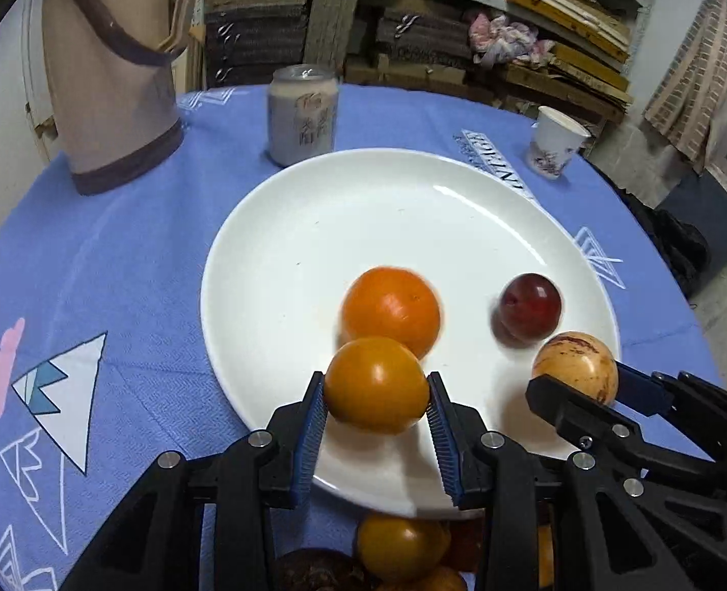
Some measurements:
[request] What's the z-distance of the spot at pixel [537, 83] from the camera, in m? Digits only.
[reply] 0.896
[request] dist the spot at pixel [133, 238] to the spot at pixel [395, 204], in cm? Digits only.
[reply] 21.5
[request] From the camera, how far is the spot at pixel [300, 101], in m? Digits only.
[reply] 0.216
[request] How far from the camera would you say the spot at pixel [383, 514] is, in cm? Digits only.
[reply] 9.8
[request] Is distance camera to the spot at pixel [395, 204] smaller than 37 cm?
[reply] yes
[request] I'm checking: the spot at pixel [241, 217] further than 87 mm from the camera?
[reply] yes
